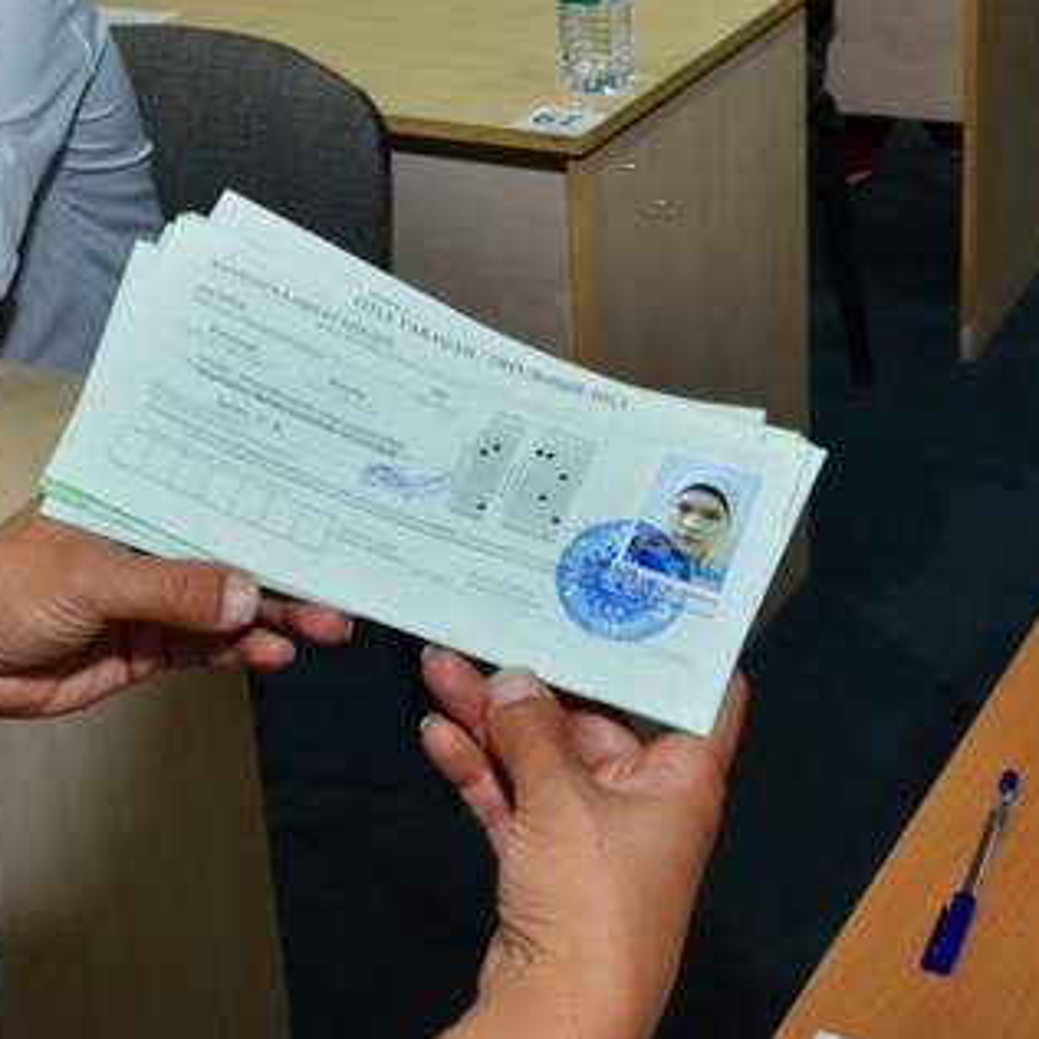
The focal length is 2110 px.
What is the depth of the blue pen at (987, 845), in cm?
110.6
